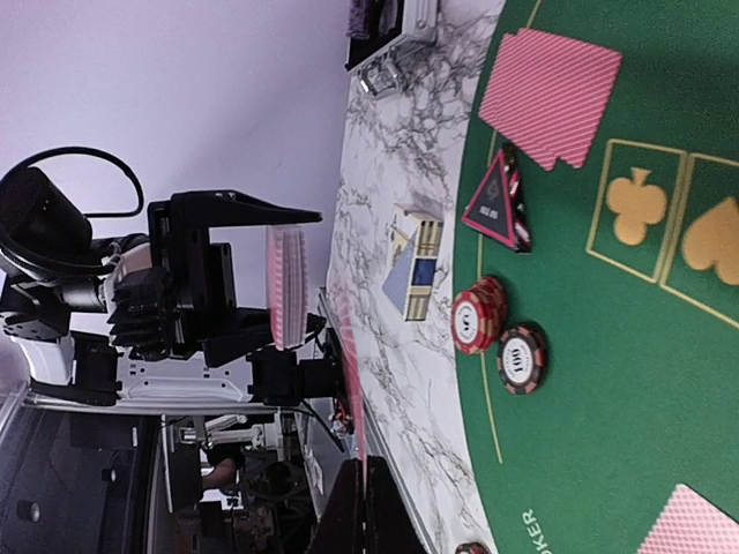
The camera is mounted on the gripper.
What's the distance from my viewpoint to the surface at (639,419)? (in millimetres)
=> That's 135 millimetres.
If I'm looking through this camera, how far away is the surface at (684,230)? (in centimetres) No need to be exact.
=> 12 centimetres from the camera.
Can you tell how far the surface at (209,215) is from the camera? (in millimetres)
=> Somewhere near 215 millimetres.
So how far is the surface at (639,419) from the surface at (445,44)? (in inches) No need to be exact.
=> Close to 12 inches.
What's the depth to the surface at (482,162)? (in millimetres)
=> Approximately 258 millimetres.
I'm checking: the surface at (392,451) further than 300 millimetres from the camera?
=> yes
